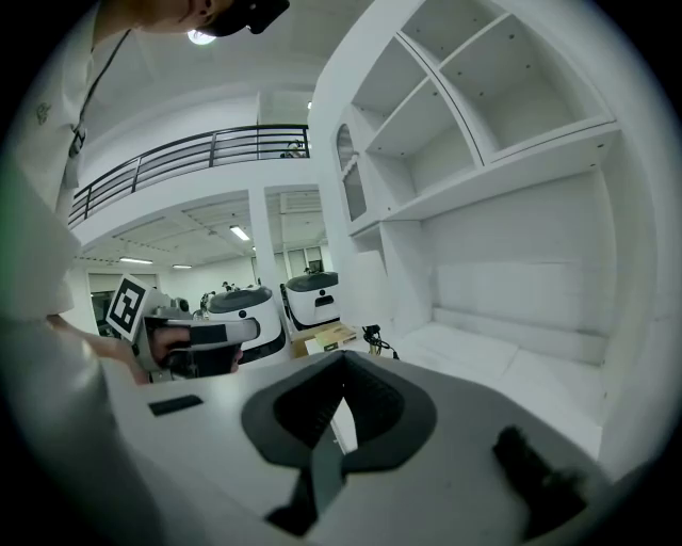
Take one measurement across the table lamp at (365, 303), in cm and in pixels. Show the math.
True size ≈ 12.8 cm
Edges: (340, 306), (391, 301)
Size in pixels = √((391 - 340)² + (306 - 301)²) = 51 px
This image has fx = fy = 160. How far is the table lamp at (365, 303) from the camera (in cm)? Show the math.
Distance = focal length · true size / size in pixels = 160 · 12.8 / 51 = 40.2 cm
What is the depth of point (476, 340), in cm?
46.3
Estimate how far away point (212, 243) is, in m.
3.940
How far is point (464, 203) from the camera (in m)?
0.466
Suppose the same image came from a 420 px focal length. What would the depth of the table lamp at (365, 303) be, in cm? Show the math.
Distance = focal length · true size / size in pixels = 420 · 12.8 / 51 = 105.4 cm
